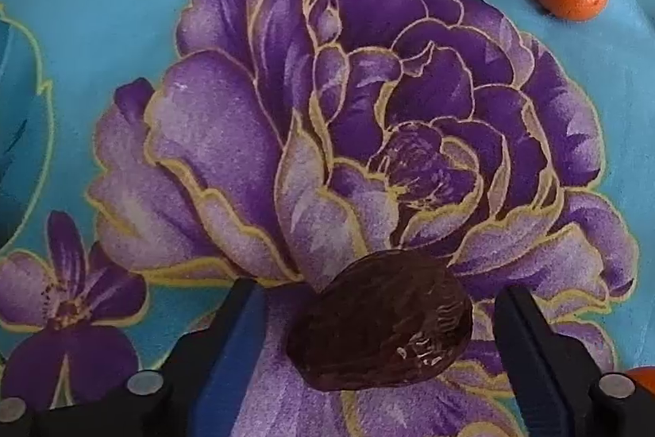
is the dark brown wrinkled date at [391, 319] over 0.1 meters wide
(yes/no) no
